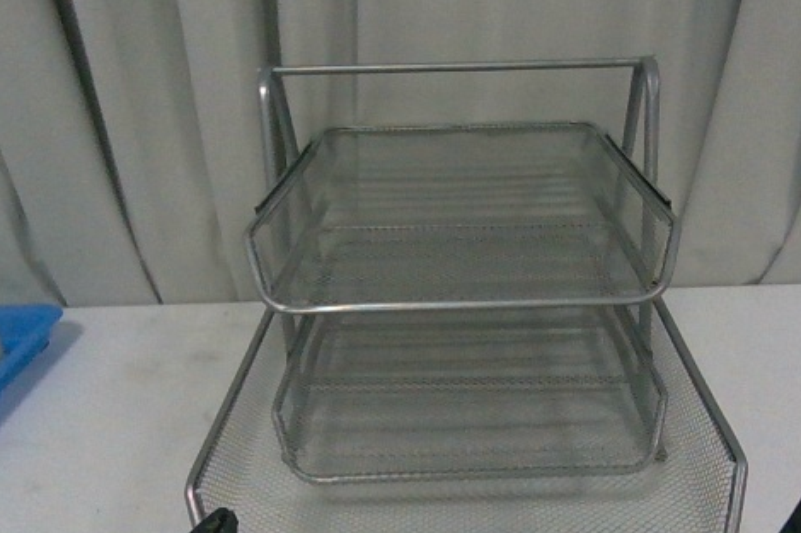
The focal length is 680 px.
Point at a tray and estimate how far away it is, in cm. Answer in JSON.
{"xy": [484, 215], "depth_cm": 67.3}
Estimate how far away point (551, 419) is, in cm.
56.6
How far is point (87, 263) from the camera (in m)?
0.731
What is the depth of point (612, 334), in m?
0.661
